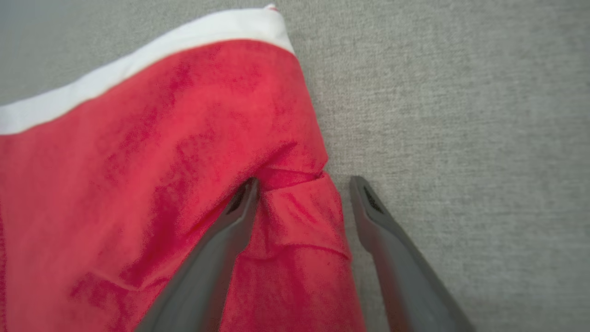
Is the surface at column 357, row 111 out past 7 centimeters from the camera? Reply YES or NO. YES
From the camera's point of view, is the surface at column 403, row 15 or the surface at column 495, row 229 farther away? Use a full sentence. From the camera's viewpoint, the farther of the surface at column 495, row 229 and the surface at column 403, row 15 is the surface at column 403, row 15.
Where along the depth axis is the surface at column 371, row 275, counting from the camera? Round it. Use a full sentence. The surface at column 371, row 275 sits 9 centimeters from the camera.
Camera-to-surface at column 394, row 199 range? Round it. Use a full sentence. In camera coordinates, the surface at column 394, row 199 has a depth of 10 centimeters.
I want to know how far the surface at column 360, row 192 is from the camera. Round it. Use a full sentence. From where the picture was taken, the surface at column 360, row 192 is about 9 centimeters away.
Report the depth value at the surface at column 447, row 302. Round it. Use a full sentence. The photo places the surface at column 447, row 302 at a depth of 5 centimeters.
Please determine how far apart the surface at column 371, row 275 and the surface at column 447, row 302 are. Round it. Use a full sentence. In the real scene, the surface at column 371, row 275 and the surface at column 447, row 302 are separated by 4 centimeters, point to point.
